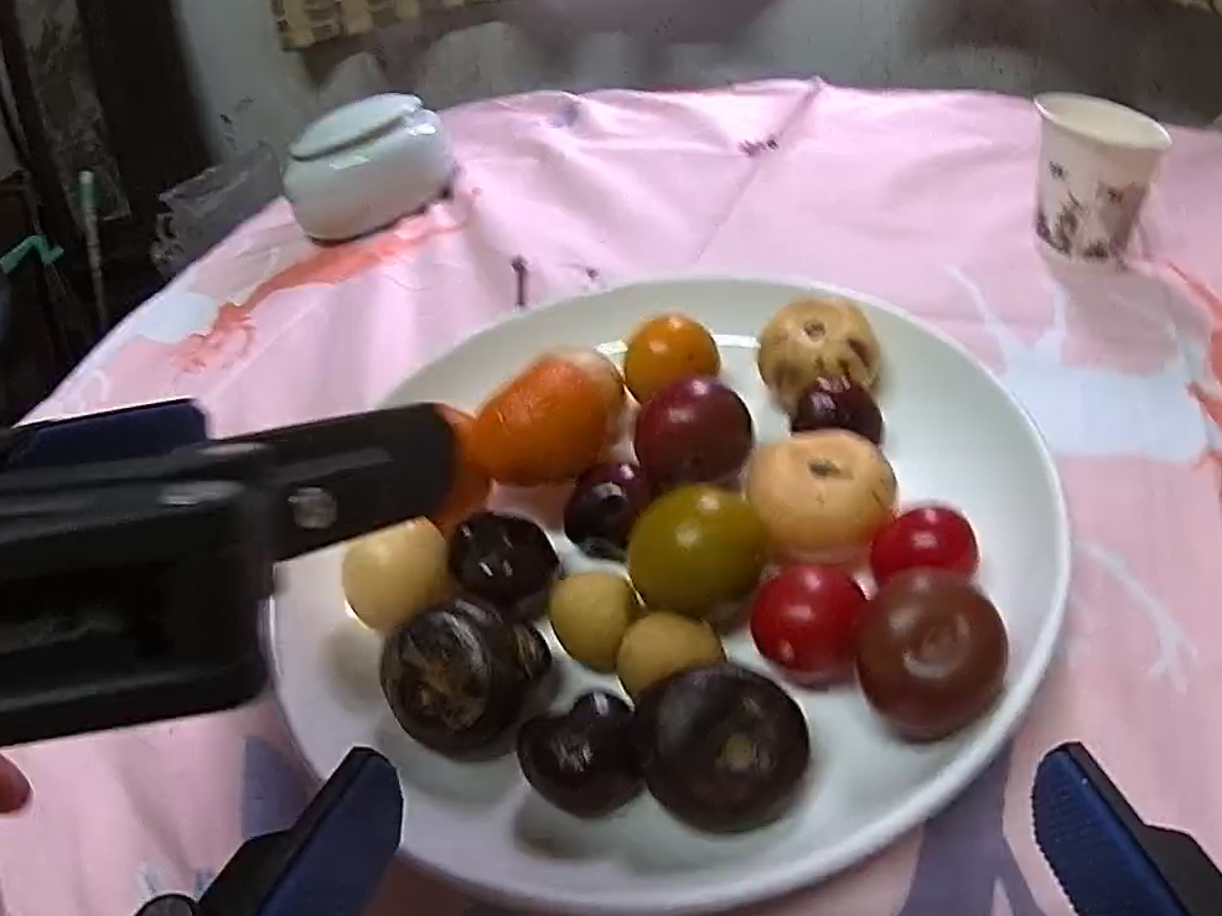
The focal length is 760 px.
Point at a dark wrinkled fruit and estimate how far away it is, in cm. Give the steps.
Position in the image: (720, 743)
Edge pixels: (641, 768), (807, 729)
Apparent size = √((807 - 641)² + (768 - 729)²) = 171 px
Real size ≈ 4.1 cm
Depth = focal length × real size / apparent size = 760 × 4.1 / 171 = 18.2 cm
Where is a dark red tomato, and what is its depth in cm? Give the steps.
Position in the image: (927, 536)
Edge pixels: (871, 548), (975, 539)
Apparent size = √((975 - 871)² + (548 - 539)²) = 104 px
Real size ≈ 3.0 cm
Depth = focal length × real size / apparent size = 760 × 3.0 / 104 = 21.9 cm
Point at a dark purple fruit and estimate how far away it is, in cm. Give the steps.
Position in the image: (576, 754)
Edge pixels: (564, 712), (611, 812)
Apparent size = √((611 - 564)² + (812 - 712)²) = 110 px
Real size ≈ 2.8 cm
Depth = focal length × real size / apparent size = 760 × 2.8 / 110 = 19.3 cm
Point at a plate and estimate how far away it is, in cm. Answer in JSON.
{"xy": [962, 446], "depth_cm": 25.3}
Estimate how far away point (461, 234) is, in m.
0.462
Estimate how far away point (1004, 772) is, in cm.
19.0
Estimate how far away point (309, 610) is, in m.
0.223
